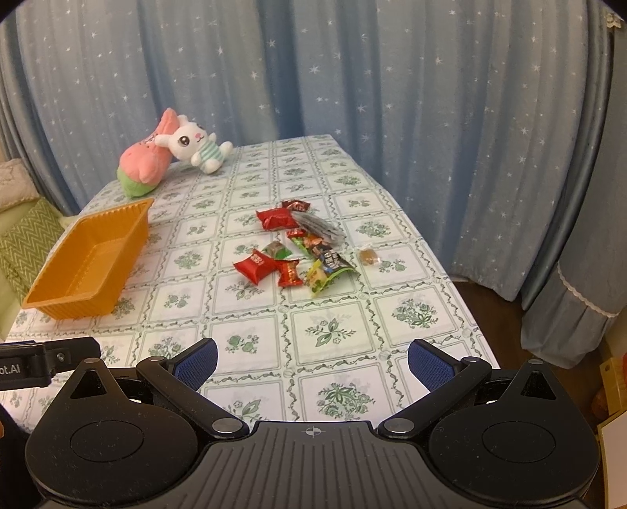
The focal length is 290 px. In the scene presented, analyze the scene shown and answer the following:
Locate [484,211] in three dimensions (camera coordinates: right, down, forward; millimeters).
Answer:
(719, -250, 1058)

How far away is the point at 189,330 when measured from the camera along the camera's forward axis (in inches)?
13.36

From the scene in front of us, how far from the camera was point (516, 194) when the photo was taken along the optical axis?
930 millimetres

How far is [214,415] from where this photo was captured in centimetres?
6.0

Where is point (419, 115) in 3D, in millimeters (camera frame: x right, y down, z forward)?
(343, -496, 797)

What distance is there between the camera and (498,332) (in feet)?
3.694

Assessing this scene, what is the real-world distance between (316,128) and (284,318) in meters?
0.757

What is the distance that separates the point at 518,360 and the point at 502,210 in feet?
2.123

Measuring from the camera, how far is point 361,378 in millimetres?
275

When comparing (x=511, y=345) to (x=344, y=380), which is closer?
(x=344, y=380)

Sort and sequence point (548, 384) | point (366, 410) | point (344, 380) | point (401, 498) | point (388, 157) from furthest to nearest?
1. point (388, 157)
2. point (344, 380)
3. point (366, 410)
4. point (548, 384)
5. point (401, 498)

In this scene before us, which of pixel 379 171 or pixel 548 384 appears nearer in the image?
pixel 548 384

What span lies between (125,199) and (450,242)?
46.85 inches

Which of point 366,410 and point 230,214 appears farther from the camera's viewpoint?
point 230,214

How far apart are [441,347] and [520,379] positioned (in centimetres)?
24.2

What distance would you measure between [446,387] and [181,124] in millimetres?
807

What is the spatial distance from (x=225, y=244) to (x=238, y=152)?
47.0 cm

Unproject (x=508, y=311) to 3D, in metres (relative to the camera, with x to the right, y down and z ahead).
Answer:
(0.951, 0.198, 1.185)

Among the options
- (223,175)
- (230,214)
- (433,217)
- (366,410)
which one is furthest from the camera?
(433,217)

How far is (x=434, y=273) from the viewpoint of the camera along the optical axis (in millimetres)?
371

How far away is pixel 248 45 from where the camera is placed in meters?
0.636

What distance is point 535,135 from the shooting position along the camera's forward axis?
2.442 feet

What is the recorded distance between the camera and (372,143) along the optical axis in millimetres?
925
